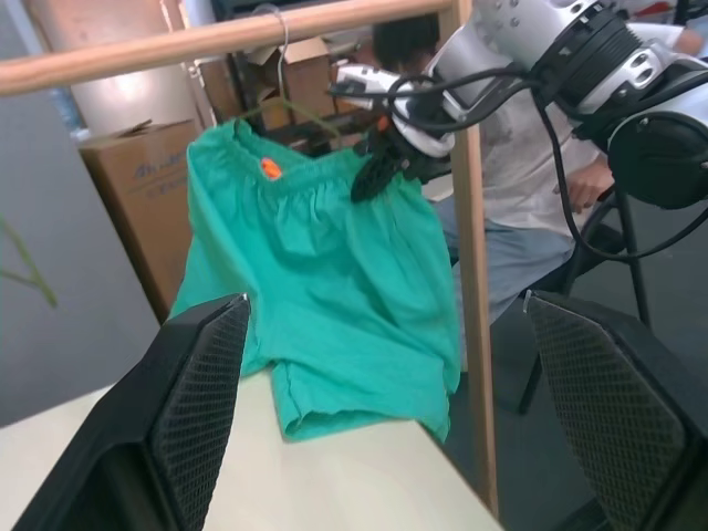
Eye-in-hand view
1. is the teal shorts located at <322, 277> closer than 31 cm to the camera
no
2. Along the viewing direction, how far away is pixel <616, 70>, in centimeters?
27.8 cm
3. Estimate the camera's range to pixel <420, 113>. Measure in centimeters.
34.3 cm
